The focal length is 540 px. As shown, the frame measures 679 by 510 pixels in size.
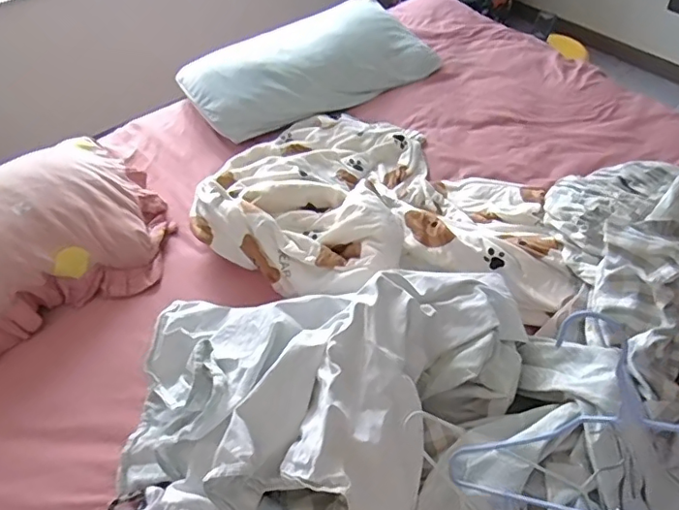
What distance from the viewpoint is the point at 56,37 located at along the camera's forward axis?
2112mm

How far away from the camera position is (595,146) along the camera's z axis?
126.3cm

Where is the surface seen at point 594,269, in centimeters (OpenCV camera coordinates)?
(42.4, 2.4, 86.9)

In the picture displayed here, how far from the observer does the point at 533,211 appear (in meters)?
1.063

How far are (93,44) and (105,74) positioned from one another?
113 mm

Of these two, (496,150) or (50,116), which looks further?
(50,116)

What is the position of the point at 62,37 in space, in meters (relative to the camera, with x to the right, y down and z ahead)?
(-1.018, -0.808, 2.124)

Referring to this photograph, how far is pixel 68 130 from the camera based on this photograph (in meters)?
2.180

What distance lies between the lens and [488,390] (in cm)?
75.8

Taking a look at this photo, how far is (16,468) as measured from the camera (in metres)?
0.898

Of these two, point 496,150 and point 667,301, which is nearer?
point 667,301

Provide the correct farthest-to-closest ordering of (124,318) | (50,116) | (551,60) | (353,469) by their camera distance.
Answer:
(50,116) → (551,60) → (124,318) → (353,469)

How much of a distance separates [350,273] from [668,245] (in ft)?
1.633

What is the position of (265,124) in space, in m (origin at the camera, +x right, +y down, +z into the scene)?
(-0.182, -0.332, 1.411)

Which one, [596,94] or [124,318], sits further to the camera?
[596,94]

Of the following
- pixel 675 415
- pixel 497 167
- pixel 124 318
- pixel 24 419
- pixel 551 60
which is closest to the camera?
pixel 675 415

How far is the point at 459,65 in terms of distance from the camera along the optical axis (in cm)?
156.4

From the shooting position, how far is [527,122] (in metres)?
1.384

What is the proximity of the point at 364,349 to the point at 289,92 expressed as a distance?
94.1 cm

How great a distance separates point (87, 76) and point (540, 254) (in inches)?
76.84

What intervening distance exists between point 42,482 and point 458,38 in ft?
4.971

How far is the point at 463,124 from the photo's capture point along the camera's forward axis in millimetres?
1361

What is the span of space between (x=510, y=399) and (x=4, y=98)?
2.048 metres
